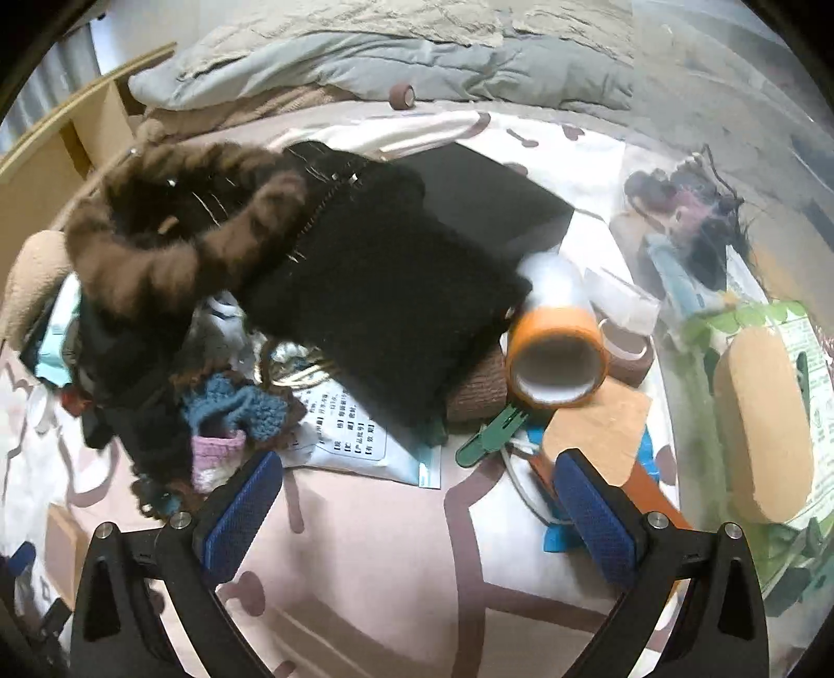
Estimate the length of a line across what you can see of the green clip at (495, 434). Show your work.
Real span ≈ 3.8 cm
Opposite edges: (461, 466), (522, 410)
Apparent span = sqrt((522 - 461)^2 + (466 - 410)^2) = 83 px
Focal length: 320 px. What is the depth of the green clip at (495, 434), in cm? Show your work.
Distance = focal length * real span / apparent span = 320 * 3.8 / 83 = 14.7 cm
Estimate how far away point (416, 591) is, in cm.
11.8
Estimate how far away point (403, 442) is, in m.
0.144
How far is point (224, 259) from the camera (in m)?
0.123
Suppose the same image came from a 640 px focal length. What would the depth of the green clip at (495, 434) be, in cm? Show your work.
Distance = focal length * real span / apparent span = 640 * 3.8 / 83 = 29.3 cm
